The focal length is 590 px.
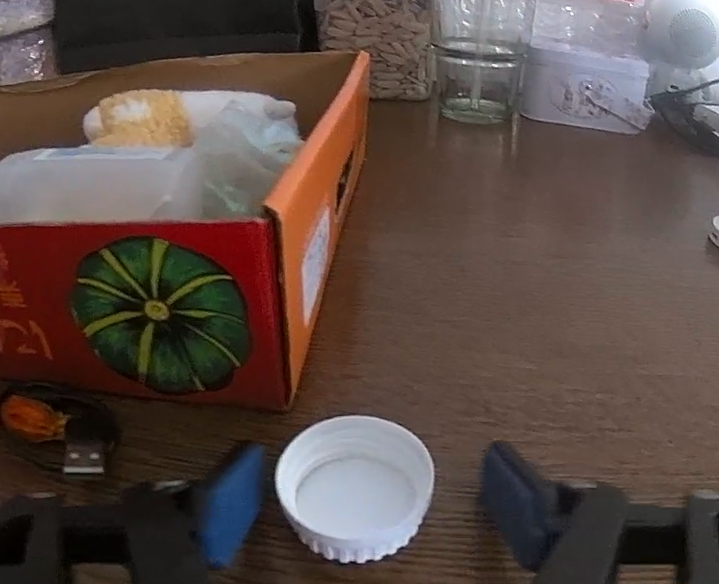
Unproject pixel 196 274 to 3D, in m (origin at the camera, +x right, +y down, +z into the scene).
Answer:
(-0.045, -0.005, 0.160)

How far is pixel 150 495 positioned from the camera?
0.286 ft

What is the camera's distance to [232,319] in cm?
16.8

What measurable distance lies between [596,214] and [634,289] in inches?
3.02

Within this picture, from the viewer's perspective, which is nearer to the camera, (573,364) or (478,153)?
(573,364)

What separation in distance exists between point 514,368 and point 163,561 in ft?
0.54

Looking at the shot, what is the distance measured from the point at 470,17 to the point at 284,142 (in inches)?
11.89

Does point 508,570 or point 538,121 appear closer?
point 508,570

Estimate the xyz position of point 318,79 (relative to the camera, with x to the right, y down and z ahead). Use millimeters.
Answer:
(-25, -130, 346)

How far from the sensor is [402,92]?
19.75 inches

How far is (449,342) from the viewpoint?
0.22 m

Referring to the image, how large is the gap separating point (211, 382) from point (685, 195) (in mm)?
321

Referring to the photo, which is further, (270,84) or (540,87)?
(540,87)

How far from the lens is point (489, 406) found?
19.4 cm

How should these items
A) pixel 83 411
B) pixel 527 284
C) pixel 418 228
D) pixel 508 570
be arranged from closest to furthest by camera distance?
pixel 508 570, pixel 83 411, pixel 527 284, pixel 418 228

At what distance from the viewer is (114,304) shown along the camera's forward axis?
170 mm

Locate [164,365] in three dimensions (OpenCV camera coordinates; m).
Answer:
(-0.063, 0.023, 0.182)

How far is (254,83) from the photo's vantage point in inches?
13.82

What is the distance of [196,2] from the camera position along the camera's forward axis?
18.64 inches

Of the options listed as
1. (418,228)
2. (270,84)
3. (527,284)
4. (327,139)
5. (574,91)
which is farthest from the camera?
(574,91)

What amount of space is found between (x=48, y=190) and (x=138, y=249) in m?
0.08

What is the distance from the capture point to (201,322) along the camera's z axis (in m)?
0.17

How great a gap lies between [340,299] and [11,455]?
145mm
